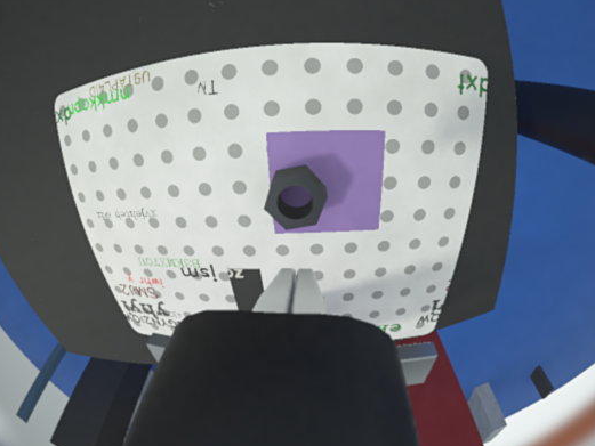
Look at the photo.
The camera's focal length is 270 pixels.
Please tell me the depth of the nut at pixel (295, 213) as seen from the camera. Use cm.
About 19.7 cm

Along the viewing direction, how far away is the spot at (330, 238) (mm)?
About 219 mm

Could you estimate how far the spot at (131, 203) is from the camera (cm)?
About 21.1 cm

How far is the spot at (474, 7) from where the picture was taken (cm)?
About 12.5 cm

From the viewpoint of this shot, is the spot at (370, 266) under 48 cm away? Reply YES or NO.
YES

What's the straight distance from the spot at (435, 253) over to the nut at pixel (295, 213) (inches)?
About 5.3 in

